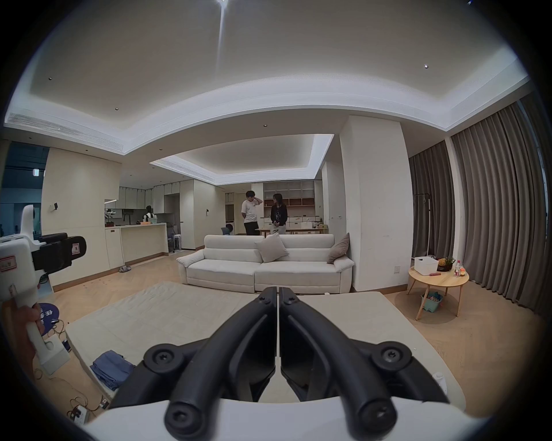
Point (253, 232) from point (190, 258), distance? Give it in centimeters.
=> 200.4 centimeters
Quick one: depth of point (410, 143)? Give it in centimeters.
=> 211.3 centimeters
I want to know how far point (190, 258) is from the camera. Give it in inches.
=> 96.7 inches
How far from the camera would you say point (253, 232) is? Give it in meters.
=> 4.244 meters
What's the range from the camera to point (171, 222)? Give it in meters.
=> 5.525 meters
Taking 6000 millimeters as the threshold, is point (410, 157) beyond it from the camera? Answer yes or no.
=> No
